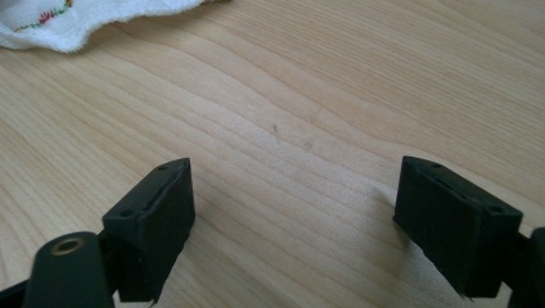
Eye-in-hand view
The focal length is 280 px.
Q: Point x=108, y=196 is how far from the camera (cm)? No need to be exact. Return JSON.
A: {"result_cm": 11}
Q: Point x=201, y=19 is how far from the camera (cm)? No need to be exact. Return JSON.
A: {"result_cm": 16}
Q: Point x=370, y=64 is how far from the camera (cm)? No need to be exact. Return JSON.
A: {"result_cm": 14}
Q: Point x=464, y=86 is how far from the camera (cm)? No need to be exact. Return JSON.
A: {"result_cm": 13}
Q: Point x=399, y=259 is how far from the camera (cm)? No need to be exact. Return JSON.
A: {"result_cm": 10}
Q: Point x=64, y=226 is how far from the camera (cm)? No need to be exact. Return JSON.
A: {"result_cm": 10}
